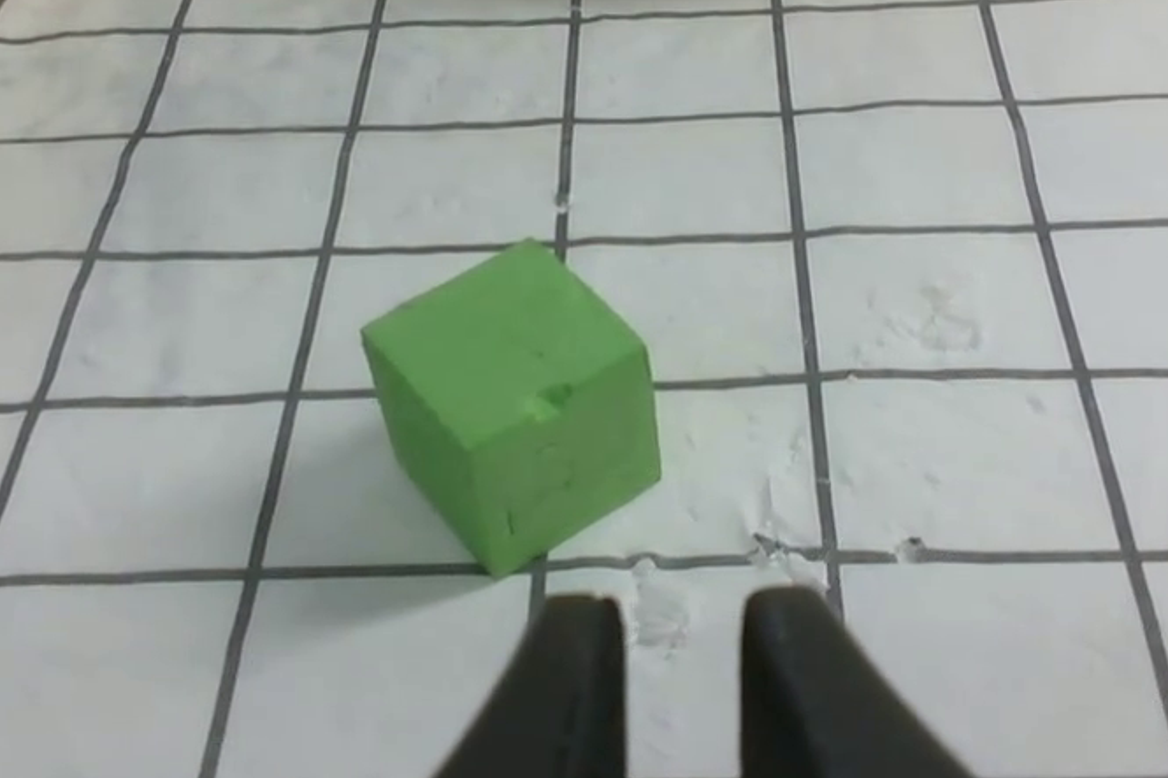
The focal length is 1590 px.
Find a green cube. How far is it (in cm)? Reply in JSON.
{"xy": [501, 355], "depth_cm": 23.9}
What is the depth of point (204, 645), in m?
0.25
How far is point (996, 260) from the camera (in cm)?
29.7
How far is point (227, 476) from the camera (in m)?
0.27
